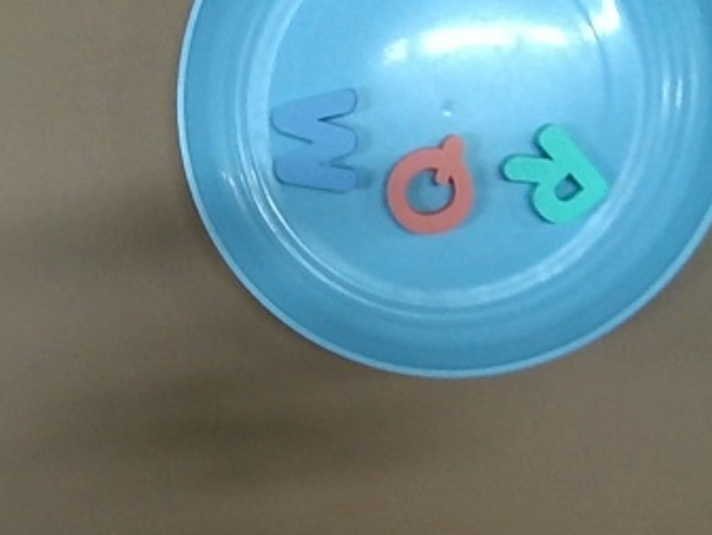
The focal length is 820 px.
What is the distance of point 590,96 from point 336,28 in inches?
3.76

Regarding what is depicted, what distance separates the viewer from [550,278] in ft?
1.039

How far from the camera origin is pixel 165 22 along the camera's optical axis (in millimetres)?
318

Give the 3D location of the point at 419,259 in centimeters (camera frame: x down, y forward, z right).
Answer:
(-0.3, 32.3, 2.4)

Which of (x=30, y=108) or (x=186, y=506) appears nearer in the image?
(x=30, y=108)

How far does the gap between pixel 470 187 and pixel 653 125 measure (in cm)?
6.8

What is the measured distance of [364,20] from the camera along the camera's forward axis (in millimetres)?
309

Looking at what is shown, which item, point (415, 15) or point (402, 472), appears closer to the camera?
point (415, 15)

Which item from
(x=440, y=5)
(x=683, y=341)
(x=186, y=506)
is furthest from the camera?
(x=186, y=506)

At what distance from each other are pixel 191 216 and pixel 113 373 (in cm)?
7.8

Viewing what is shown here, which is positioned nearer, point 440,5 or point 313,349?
point 440,5

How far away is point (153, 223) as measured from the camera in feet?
1.093

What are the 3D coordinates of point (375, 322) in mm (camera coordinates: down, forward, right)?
(22, 321, 7)

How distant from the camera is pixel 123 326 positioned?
0.343 m

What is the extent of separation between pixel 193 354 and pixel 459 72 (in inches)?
6.12

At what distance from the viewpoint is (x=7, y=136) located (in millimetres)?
330

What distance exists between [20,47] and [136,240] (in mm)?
90

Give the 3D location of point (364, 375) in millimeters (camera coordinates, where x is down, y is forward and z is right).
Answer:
(45, 339, 3)

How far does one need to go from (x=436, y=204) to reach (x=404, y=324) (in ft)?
0.157

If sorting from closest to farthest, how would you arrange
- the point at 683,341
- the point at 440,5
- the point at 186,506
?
the point at 440,5, the point at 683,341, the point at 186,506

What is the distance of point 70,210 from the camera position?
334 millimetres

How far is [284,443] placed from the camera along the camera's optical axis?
0.347 meters

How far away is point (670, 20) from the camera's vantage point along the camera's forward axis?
29.6 centimetres
